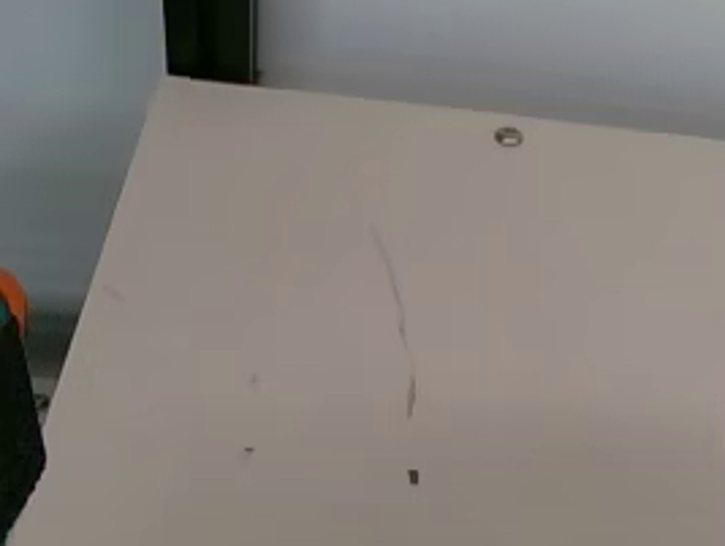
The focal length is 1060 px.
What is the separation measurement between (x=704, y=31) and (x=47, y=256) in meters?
0.41

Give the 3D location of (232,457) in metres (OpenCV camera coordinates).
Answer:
(-0.045, 0.064, 0.370)

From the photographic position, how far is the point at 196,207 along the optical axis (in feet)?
1.51

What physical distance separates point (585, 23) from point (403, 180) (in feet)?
0.46

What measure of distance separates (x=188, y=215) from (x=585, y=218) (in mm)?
175

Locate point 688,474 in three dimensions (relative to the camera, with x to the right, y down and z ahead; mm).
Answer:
(120, 74, 379)

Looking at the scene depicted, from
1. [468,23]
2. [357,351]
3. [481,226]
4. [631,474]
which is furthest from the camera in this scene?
[468,23]

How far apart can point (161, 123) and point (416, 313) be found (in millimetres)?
161

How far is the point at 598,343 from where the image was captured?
1.386ft

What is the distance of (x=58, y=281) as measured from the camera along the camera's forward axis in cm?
69.1

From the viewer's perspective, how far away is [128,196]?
463 mm

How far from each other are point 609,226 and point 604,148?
0.202 ft

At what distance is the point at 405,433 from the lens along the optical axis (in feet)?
1.26

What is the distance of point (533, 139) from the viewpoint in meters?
0.52

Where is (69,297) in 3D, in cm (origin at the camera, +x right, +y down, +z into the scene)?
(-18.7, 1.7, 70.0)

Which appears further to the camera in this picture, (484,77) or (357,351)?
(484,77)

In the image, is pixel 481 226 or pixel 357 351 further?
pixel 481 226

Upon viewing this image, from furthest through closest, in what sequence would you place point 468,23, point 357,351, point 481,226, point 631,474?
point 468,23 → point 481,226 → point 357,351 → point 631,474

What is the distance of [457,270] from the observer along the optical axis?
44.7cm

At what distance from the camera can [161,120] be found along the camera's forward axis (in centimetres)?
50.3

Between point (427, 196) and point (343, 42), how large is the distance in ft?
0.41

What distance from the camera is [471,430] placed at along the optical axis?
38.7cm
